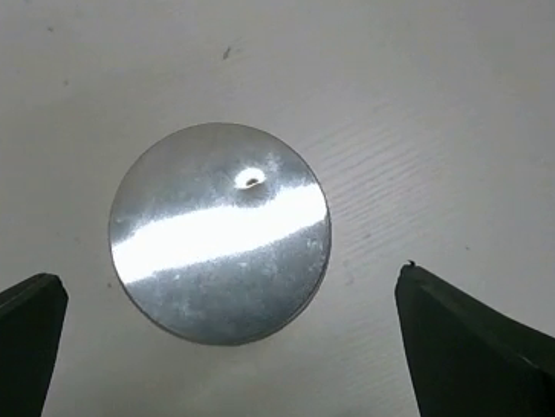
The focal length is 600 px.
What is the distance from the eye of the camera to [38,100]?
1.018 ft

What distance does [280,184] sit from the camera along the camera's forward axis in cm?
15.6

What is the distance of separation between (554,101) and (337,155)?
120 millimetres

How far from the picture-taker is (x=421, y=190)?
0.312m

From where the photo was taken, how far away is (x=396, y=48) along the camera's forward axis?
0.325 meters

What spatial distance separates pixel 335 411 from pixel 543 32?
0.753 feet

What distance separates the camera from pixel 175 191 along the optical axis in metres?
0.155

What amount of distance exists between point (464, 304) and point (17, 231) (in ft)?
0.812

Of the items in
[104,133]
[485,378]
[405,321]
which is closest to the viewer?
[485,378]

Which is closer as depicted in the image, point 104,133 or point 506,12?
point 104,133

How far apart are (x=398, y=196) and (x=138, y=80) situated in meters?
0.149

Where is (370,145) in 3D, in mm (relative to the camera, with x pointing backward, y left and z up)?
(-315, -48, 33)

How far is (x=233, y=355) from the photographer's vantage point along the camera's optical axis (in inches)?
11.56

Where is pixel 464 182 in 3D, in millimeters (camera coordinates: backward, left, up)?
(-314, -96, 13)

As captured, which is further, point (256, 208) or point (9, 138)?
point (9, 138)

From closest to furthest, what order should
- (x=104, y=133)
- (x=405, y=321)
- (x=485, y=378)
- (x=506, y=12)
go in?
(x=485, y=378) < (x=405, y=321) < (x=104, y=133) < (x=506, y=12)

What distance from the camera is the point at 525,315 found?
30.4cm

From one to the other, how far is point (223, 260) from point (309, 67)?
0.631 ft

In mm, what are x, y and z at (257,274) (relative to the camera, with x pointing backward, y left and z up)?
(-153, 5, -17)

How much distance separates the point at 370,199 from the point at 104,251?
13.7 cm

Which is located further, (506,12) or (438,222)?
(506,12)

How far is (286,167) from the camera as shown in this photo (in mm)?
157

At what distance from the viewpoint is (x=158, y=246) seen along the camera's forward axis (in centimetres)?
15.3
